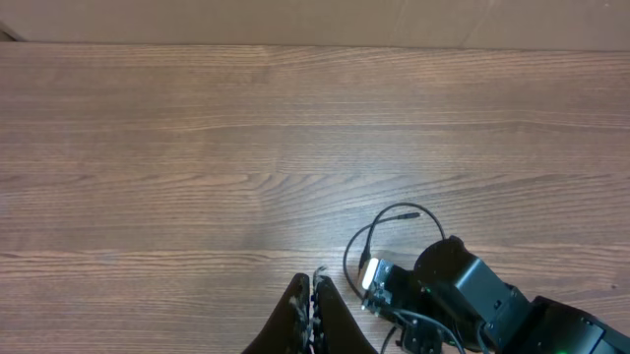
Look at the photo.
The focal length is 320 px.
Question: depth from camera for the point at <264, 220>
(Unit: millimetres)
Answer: 517 mm.

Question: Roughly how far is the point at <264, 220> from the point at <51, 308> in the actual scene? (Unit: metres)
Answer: 0.335 m.

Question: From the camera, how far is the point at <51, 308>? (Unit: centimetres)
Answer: 46.9 cm.

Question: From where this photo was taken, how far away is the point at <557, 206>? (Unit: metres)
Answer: 0.544 m.

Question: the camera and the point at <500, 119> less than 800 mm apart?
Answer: Yes.

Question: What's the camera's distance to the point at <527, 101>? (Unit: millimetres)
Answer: 597 mm.

